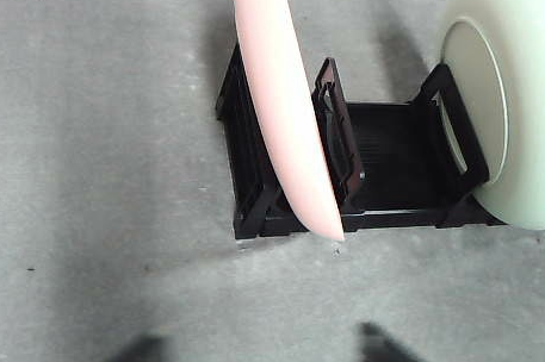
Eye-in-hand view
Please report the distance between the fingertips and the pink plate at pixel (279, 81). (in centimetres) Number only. 17
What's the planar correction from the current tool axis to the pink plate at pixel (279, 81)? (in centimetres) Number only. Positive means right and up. [1, 4]
